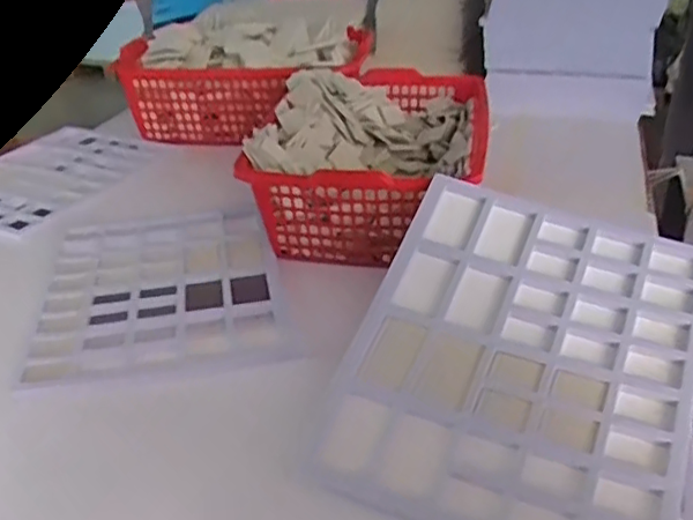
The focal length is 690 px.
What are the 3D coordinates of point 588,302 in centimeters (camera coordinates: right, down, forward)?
(26.9, 4.7, 77.1)

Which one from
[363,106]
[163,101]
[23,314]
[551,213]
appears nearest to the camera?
[551,213]

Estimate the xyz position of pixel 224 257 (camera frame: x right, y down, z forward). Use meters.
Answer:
(-0.185, -0.004, 1.049)

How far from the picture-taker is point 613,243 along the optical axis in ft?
2.686

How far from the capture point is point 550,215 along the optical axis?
83.9 cm

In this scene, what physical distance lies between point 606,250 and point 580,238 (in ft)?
0.111

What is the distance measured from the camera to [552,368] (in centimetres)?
72.0

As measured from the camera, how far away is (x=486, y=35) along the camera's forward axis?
1.478 meters

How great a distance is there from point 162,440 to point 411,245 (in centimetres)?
36.4

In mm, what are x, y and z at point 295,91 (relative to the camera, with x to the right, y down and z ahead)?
(-87, -285, 1172)

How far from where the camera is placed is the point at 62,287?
0.992 meters

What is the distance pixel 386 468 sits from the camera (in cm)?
66.7

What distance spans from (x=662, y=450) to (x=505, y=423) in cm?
14.5

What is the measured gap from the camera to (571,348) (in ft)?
2.433

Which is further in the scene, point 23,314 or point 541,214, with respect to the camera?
point 23,314

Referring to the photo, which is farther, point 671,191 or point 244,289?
point 671,191

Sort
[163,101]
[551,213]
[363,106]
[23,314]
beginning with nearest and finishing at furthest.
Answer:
[551,213], [23,314], [363,106], [163,101]

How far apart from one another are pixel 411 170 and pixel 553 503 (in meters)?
0.638

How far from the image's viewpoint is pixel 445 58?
1.651 metres

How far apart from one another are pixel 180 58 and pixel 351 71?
353 millimetres

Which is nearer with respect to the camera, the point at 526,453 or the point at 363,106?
the point at 526,453

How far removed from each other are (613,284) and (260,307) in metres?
0.451

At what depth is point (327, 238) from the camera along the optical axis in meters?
1.002
